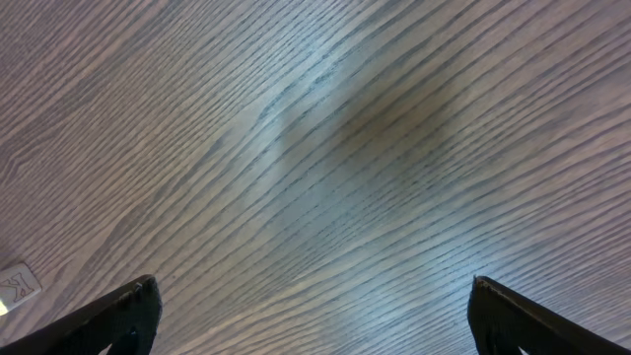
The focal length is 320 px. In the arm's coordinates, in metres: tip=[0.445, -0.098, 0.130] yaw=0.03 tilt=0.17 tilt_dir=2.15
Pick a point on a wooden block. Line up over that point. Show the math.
Wooden block: pixel (21, 287)
Going straight down, the gripper lands at: (331, 172)
Offset right in the image ≈ -0.263 m
Offset up in the image ≈ -0.106 m
Image right, in the arm's axes = (cos(yaw), sin(yaw)) = (cos(0.03), sin(0.03)) = (1.000, 0.030)
Image up, in the arm's axes = (-sin(yaw), cos(yaw)) = (-0.030, 1.000)
Move = offset right · image right + offset up · image up = -0.263 · (1.000, 0.030) + (-0.106) · (-0.030, 1.000) = (-0.260, -0.114) m
Goal = tip + move = (0.445, -0.098) + (-0.260, -0.114) = (0.185, -0.212) m
Distance to move = √((-0.260)² + (-0.114)²) = 0.284 m
Already lined up (within 0.02 m)? 0.284 ≥ 0.02, so no
